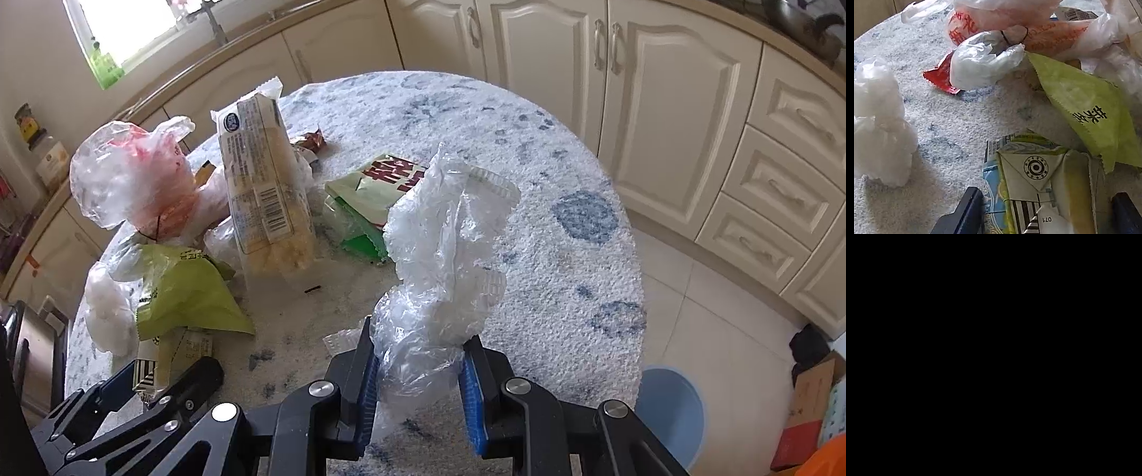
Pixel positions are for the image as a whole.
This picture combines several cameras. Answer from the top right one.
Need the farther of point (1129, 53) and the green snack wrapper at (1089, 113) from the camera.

point (1129, 53)

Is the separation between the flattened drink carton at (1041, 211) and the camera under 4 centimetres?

no

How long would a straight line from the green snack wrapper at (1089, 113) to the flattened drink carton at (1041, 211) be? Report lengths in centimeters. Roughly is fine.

approximately 5 centimetres

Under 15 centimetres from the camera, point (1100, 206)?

yes

